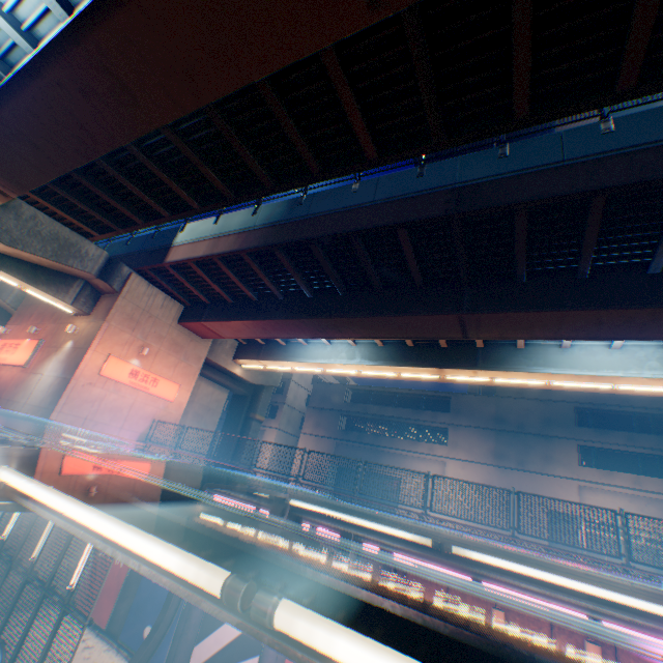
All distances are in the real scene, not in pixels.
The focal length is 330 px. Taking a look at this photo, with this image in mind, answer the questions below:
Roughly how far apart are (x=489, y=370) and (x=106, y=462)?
1632cm

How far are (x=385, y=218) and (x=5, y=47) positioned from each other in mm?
11101

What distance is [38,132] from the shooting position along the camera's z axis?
28.8 feet

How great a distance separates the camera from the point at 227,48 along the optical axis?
6.00m

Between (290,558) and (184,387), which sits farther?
(184,387)

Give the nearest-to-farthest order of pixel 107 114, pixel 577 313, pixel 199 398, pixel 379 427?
pixel 107 114 → pixel 577 313 → pixel 199 398 → pixel 379 427

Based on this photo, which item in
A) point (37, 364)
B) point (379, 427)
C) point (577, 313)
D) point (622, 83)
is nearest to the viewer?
point (622, 83)

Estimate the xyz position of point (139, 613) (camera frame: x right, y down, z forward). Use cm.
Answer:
(-743, 1091, 1281)

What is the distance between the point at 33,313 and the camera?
840 inches

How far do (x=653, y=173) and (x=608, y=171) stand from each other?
872 mm

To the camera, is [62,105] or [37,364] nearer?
[62,105]

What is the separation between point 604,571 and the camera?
812 centimetres

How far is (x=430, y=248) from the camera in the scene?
467 inches

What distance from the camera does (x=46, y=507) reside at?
211cm

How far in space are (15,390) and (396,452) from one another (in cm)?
2824

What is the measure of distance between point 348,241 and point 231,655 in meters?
14.6

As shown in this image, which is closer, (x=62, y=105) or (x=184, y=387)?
(x=62, y=105)

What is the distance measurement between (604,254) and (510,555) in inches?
404

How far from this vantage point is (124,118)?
7820 mm

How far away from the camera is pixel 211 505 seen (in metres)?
3.86

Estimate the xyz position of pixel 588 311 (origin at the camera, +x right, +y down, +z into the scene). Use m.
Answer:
(8.05, -0.63, 10.37)

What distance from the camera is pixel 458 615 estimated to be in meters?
1.09

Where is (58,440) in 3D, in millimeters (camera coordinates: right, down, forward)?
(-6961, 2787, 8453)
